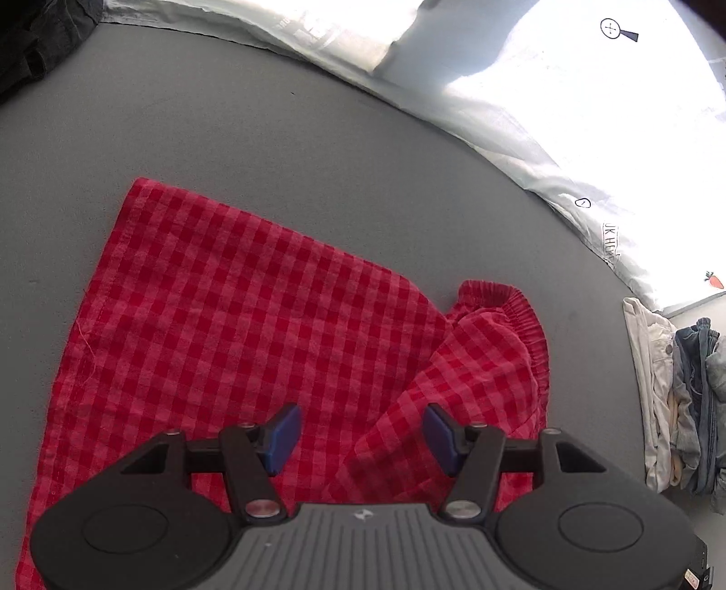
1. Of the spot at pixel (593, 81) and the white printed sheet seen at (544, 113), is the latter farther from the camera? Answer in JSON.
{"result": true}
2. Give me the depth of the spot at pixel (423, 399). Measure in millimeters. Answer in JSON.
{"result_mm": 161}
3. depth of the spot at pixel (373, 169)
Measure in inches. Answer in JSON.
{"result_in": 10.5}
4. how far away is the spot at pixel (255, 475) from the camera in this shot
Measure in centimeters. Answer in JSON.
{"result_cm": 7.2}
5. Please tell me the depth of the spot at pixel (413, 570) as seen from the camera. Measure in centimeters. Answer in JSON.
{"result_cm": 4.4}
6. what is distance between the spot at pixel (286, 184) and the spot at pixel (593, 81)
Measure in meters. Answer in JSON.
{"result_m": 0.356}
